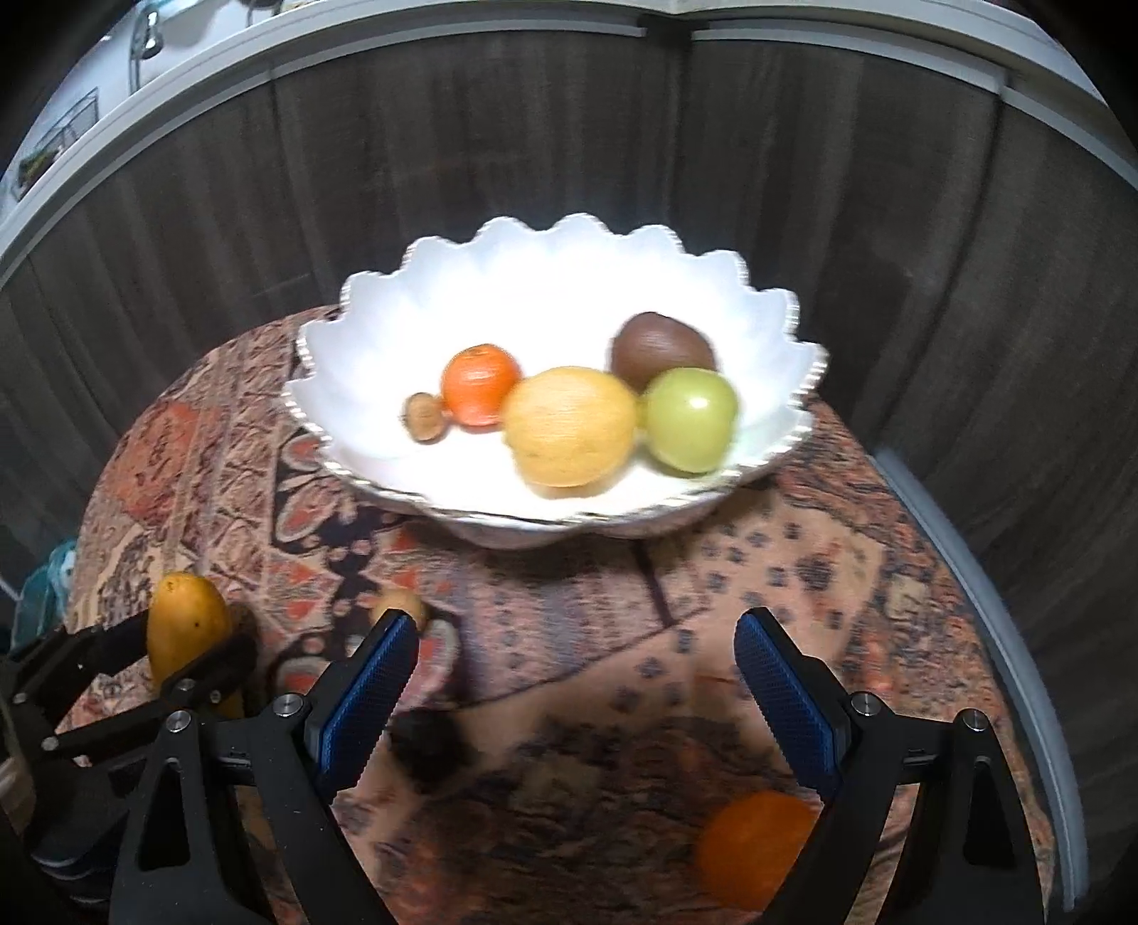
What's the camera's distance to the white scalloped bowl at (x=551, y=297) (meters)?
0.306

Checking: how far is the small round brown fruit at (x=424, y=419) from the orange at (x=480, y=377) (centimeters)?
3.6

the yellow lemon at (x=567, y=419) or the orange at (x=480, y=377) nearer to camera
yellow lemon

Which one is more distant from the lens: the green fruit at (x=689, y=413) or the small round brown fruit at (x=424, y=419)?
small round brown fruit

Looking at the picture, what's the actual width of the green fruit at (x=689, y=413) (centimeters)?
4.1

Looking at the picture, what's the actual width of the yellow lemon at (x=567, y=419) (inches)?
2.2

